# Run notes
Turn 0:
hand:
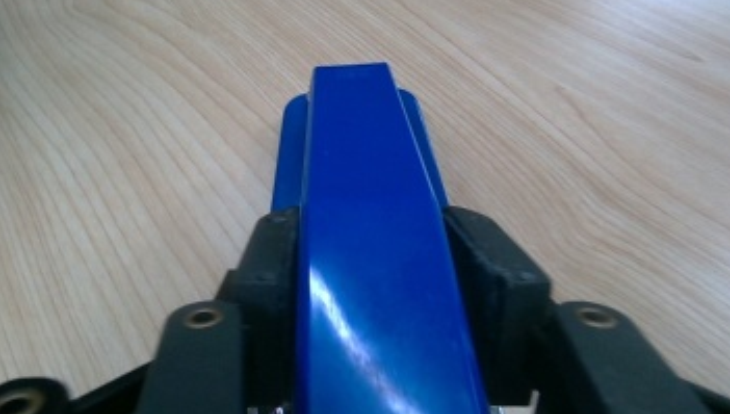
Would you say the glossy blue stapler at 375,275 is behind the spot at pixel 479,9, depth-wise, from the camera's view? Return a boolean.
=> False
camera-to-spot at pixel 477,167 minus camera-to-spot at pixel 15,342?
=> Approximately 0.040 meters.
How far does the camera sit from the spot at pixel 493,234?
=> Approximately 0.083 meters.
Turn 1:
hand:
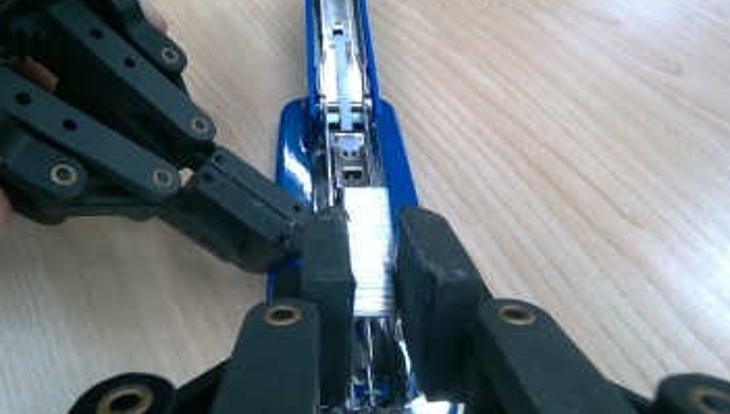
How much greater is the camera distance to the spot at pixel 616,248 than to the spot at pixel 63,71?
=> Approximately 0.062 meters.
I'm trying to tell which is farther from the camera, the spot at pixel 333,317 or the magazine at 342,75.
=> The magazine at 342,75.
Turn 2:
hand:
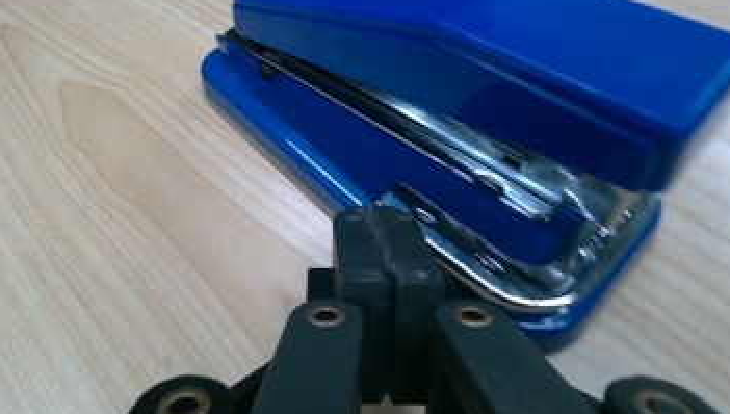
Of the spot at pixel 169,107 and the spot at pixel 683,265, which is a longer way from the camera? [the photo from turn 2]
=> The spot at pixel 169,107.
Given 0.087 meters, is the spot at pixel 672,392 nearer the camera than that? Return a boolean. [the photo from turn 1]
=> True
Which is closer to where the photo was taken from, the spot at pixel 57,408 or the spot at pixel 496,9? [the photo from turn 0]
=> The spot at pixel 57,408.
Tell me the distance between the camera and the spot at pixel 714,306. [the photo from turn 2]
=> Approximately 0.103 meters.
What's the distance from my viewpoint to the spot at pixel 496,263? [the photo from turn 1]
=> Approximately 0.171 meters.
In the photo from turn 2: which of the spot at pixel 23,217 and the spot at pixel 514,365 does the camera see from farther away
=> The spot at pixel 23,217.
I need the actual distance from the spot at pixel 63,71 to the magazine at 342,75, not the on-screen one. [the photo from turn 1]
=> Approximately 0.090 meters.
